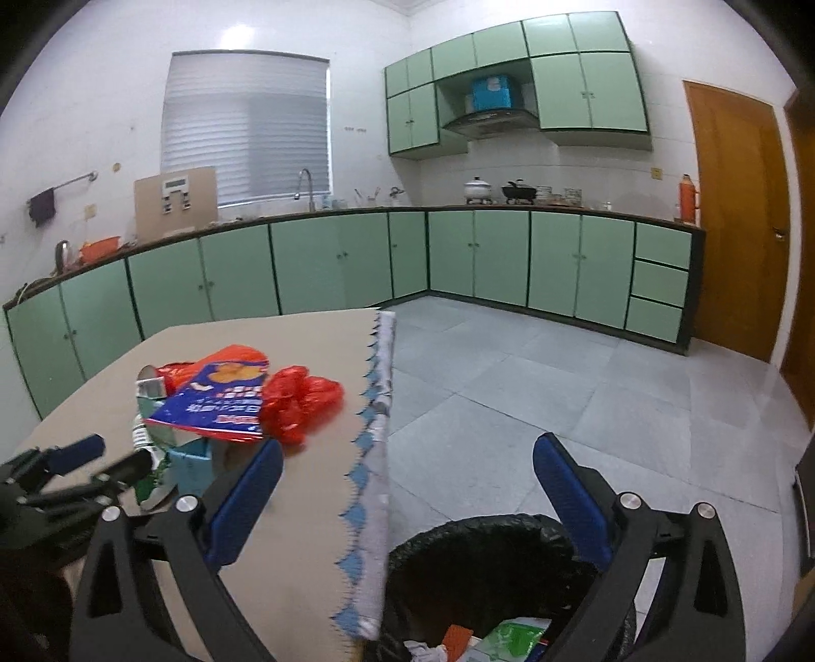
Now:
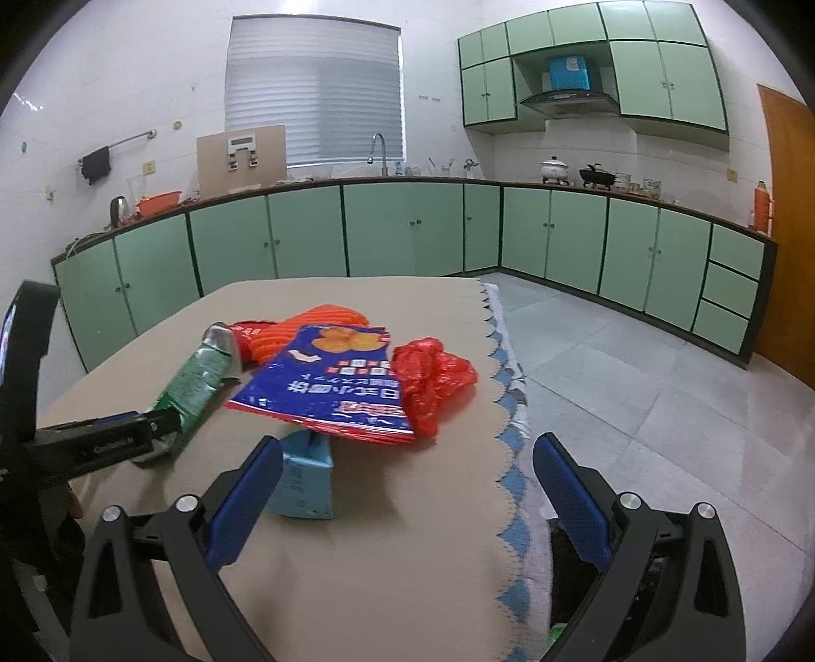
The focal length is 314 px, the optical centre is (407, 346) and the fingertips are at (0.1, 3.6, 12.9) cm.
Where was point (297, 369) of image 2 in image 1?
[195, 396]
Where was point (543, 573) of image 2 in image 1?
[378, 546]
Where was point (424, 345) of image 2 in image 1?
[289, 372]
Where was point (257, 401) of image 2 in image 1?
[165, 418]
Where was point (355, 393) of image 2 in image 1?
[229, 409]
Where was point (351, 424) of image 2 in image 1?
[220, 430]
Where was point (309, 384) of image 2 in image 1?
[201, 405]
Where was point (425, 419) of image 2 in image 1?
[290, 429]
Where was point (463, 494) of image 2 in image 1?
[317, 485]
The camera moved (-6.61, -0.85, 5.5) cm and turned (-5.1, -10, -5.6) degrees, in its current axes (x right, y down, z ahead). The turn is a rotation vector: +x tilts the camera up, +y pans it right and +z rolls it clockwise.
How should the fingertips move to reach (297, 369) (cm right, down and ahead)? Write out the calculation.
In image 1: (195, 396)
Lens distortion: too large to triangulate
Estimated depth ≈ 17.3 cm
Right of the camera ≈ -6.3 cm
Down from the camera ≈ 1.3 cm
Offset = (right, down, depth) − fingertips = (-6.3, 1.3, 17.3) − (0.1, 3.6, 12.9) = (-6.4, -2.3, 4.4) cm
Is that point where the fingertips would close? no
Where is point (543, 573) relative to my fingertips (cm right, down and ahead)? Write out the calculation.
In image 1: (378, 546)
Lens distortion: too large to triangulate
Estimated depth ≈ 11.0 cm
Right of the camera ≈ 6.5 cm
Down from the camera ≈ 10.8 cm
Offset = (right, down, depth) − fingertips = (6.5, 10.8, 11.0) − (0.1, 3.6, 12.9) = (6.4, 7.2, -1.9) cm
Is that point where the fingertips would close? no
